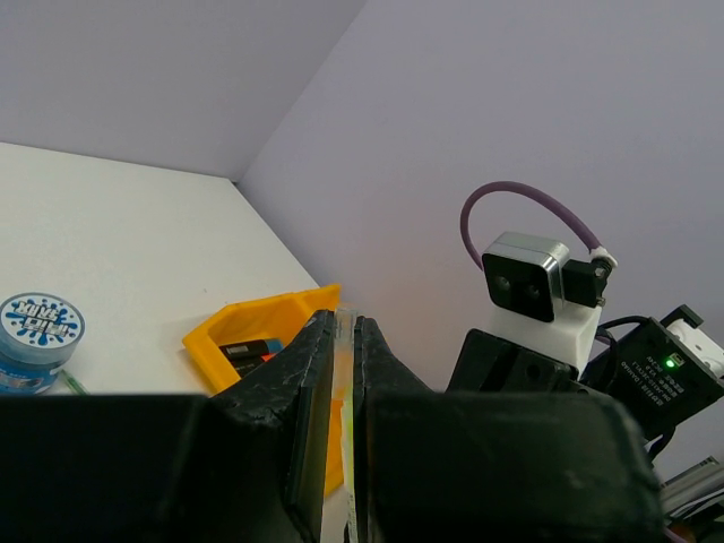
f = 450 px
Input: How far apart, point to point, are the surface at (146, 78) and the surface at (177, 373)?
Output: 0.454m
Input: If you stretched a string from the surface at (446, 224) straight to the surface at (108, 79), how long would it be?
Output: 0.587m
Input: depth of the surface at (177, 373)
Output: 0.511m
